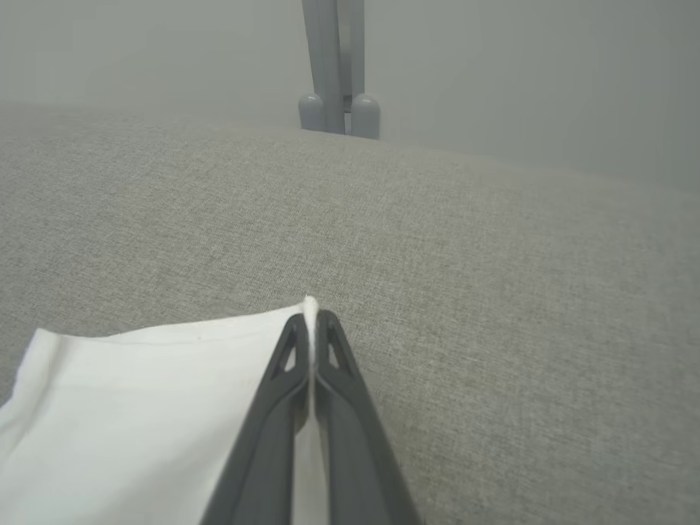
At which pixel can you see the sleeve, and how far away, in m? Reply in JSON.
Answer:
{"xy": [132, 402], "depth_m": 0.116}

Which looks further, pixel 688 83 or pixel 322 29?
pixel 322 29

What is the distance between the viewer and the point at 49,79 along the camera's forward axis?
2.138 ft

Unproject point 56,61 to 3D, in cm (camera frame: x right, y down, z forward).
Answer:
(-53.1, -36.8, 60.6)

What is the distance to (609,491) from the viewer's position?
0.343 feet

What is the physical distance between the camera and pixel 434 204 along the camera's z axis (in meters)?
0.19

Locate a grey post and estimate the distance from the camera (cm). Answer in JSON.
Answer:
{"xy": [336, 73], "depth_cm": 46.2}

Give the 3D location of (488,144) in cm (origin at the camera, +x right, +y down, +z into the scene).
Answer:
(16.3, -14.1, 46.2)

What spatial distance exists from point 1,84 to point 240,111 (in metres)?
0.64

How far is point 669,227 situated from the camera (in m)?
0.17

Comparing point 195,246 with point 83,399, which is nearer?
point 83,399

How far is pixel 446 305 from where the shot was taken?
5.75 inches

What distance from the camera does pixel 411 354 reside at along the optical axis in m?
0.13

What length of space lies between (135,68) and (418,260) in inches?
24.62

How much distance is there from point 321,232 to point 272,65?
39.7 cm

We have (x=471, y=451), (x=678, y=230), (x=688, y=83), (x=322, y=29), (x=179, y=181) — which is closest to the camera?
(x=471, y=451)

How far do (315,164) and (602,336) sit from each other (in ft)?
0.53

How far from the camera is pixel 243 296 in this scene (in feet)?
0.50

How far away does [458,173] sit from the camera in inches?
8.19
